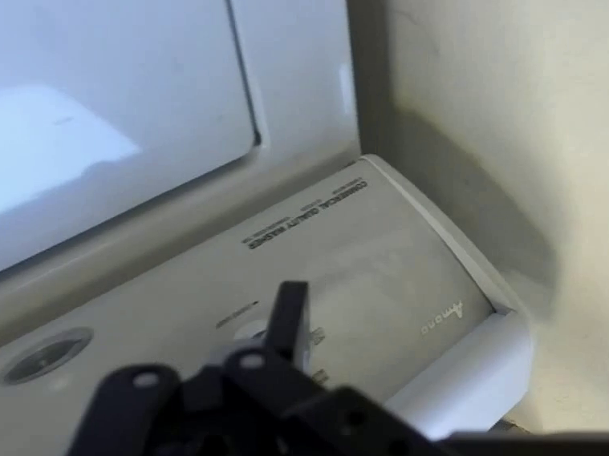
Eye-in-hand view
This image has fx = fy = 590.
What's the as-the-crow-flies distance from the spot at pixel (105,131) to the spot at pixel (394,403) (centimeters)? Round it. Leave out the unit. 23
Depth reading at the spot at pixel (265,210) (centimeters)? Round it. Leave out the unit. 40
What's the depth to the spot at pixel (505,92) (centimeters)? Round it. Leave out the unit. 41
Estimate the distance from the camera to the spot at pixel (160,389). Measure in centimeters. Round it. Leave out the unit. 11
For this image, determine the depth of the spot at pixel (105,131). Measure in centimeters. Round it. Leave out the unit. 34
Range to the spot at pixel (185,207) (centimeters)? Round it. Leave out the unit. 39
Tell me the distance from the camera to the spot at pixel (168,313). Measure in centimeters. Round it. Leave out the unit. 35
How far is the spot at pixel (394,403) from me, looking through this camera (centimeters)? Round it. Leave out the unit. 34
